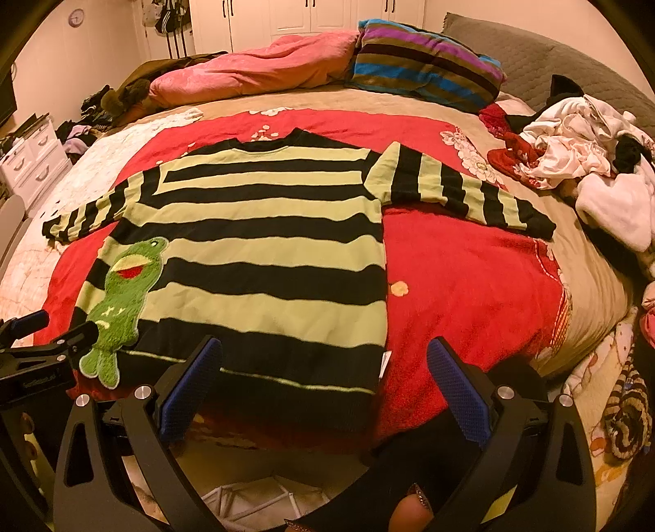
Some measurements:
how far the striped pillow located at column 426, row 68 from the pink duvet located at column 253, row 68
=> 648 mm
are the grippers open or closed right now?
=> Both grippers look open.
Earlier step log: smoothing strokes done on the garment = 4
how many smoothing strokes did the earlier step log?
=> 4 strokes
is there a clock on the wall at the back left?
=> Yes, a small round clock is on the wall there.
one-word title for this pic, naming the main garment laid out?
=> Sweater
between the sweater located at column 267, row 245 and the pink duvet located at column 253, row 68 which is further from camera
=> The pink duvet
